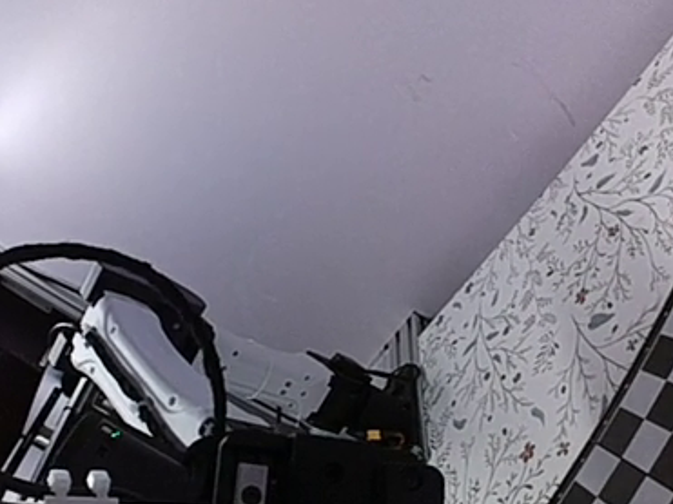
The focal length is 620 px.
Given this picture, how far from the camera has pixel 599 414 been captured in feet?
1.49

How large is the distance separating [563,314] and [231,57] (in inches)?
20.38

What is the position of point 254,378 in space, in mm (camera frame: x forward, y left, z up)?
(602, 81, -124)

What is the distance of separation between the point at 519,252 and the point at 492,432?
25.1 centimetres

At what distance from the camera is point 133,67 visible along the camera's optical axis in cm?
78.6

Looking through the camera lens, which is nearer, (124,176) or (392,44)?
(392,44)

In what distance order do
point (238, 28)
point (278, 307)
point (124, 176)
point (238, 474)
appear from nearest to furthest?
point (238, 474), point (238, 28), point (124, 176), point (278, 307)

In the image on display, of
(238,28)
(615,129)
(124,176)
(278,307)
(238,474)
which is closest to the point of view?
(238,474)

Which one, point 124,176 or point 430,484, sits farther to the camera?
point 124,176

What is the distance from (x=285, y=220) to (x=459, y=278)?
10.62 inches

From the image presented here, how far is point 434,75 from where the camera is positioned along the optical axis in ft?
2.55

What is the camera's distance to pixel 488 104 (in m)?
0.79

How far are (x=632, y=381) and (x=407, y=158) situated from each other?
1.582 ft

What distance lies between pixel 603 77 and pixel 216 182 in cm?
54.9

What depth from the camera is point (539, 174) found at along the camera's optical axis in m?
0.82

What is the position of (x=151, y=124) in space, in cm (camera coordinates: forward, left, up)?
(82.0, 25.5, 17.9)

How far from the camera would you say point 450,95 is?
786mm

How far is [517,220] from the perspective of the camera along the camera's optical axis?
860 millimetres

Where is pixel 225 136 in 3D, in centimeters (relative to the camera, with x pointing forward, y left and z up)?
(82.7, 15.0, 15.8)

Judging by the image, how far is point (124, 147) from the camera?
0.84 metres

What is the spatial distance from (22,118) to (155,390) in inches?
25.07

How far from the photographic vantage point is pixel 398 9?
0.74m

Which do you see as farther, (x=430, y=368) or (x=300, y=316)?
(x=300, y=316)
